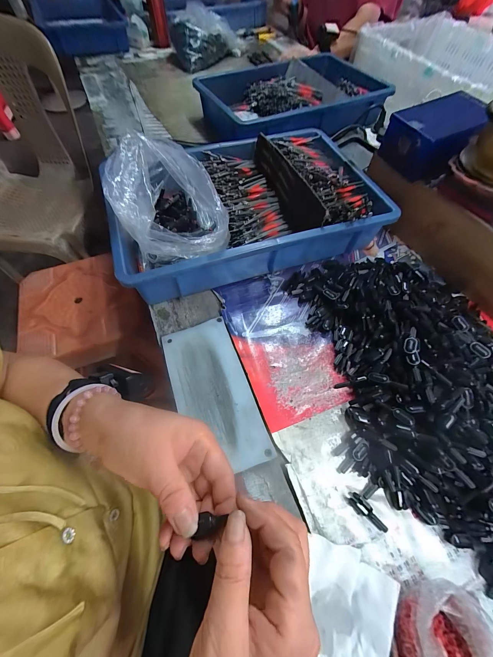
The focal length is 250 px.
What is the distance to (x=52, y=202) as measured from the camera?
39.84 inches

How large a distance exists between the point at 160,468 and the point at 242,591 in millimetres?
88

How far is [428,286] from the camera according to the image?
1.228 feet

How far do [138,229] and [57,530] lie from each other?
1.024ft

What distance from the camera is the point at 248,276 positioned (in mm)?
422

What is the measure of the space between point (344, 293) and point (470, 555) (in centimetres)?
32.0

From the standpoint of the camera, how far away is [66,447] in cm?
24.2

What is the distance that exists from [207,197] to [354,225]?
222 mm

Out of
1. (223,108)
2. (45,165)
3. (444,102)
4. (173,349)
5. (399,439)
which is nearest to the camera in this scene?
(399,439)

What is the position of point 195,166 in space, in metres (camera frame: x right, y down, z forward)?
(-0.075, -0.238, 0.374)

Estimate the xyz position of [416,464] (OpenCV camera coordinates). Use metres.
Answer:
(0.184, 0.147, 0.276)

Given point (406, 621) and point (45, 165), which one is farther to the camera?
point (45, 165)

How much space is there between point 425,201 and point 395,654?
21.42 inches

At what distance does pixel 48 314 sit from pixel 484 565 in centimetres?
83.7

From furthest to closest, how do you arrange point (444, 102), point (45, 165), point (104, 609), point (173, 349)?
point (45, 165) → point (444, 102) → point (173, 349) → point (104, 609)

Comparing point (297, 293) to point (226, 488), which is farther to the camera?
point (297, 293)

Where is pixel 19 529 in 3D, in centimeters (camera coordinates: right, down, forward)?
(-17.7, 15.7, 19.8)

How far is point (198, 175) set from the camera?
37.3 cm

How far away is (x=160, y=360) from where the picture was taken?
576 mm

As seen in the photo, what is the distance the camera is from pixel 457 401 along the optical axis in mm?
281

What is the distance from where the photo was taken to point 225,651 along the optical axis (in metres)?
0.13

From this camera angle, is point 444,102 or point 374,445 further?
point 444,102

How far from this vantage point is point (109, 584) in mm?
231
